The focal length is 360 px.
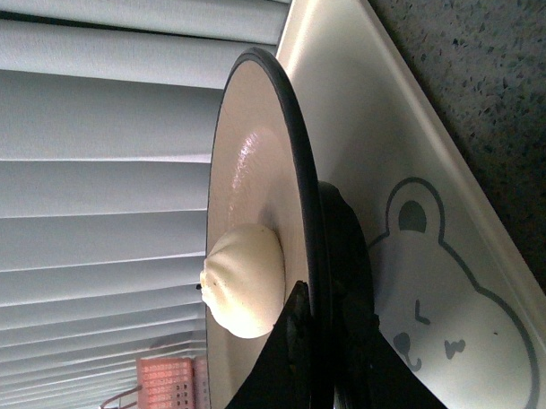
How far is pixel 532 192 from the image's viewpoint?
0.313 ft

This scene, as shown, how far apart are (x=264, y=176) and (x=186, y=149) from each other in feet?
0.683

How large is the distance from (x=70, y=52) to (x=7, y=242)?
15.13 inches

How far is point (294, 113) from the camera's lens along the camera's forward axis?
95mm

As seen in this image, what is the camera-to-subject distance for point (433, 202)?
0.417 feet

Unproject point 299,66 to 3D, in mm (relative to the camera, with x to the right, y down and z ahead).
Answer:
(17, -92, 238)

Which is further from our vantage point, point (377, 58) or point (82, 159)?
point (82, 159)

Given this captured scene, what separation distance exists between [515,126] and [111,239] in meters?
0.577

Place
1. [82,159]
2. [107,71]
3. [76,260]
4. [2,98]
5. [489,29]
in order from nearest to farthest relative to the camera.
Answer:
[489,29] → [107,71] → [2,98] → [82,159] → [76,260]

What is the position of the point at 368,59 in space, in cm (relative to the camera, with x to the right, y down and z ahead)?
(4.1, -6.2, 15.4)

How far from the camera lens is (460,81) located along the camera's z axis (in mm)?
118

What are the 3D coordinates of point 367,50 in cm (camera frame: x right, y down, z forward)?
(4.1, -6.6, 15.4)

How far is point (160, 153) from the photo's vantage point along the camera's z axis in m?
0.375

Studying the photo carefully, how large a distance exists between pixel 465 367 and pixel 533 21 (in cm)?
10.4

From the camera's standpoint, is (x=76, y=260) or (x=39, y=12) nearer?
(x=39, y=12)

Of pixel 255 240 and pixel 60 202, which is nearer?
pixel 255 240

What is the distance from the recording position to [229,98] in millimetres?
205

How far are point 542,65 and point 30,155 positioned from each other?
40.2cm

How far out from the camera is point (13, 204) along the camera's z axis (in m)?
0.430

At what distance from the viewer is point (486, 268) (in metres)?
0.106

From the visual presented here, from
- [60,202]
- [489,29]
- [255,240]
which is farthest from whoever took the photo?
[60,202]

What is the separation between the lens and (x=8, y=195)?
1.384ft

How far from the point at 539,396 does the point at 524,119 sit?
7.3 centimetres
